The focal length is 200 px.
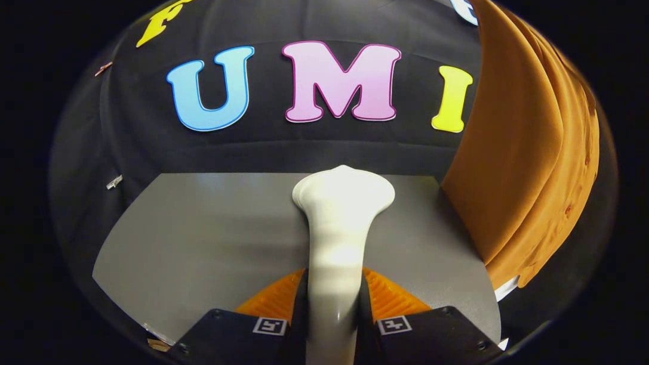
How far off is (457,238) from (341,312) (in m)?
0.159

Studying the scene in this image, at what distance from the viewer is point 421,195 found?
9.13 inches

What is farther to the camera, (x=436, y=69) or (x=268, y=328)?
(x=436, y=69)

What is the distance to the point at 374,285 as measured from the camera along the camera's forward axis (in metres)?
0.109

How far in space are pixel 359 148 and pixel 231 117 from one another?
1.478ft

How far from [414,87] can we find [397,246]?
61.4 centimetres

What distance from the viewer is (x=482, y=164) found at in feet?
0.490

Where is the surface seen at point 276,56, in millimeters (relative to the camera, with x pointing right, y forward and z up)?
(-147, 453, 433)

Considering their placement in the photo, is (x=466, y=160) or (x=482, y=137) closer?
(x=482, y=137)

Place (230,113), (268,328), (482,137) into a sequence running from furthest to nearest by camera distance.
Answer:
(230,113)
(482,137)
(268,328)

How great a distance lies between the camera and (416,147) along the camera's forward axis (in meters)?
0.670

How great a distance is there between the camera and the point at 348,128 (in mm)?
615

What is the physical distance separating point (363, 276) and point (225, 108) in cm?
64.1

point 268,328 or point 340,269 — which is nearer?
point 268,328

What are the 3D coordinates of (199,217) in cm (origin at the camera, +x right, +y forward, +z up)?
(-16.2, 21.0, -4.9)

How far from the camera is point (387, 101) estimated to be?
0.564 m

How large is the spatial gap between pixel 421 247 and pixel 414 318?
0.127 meters

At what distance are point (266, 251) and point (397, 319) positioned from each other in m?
0.146

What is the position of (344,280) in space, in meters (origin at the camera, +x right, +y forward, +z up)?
(0.013, 0.117, -0.076)

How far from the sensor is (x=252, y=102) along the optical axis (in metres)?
0.535

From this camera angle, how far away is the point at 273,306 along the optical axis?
83 millimetres

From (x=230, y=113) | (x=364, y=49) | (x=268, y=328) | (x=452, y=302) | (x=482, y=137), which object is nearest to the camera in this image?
(x=268, y=328)

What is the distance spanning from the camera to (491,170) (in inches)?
5.33
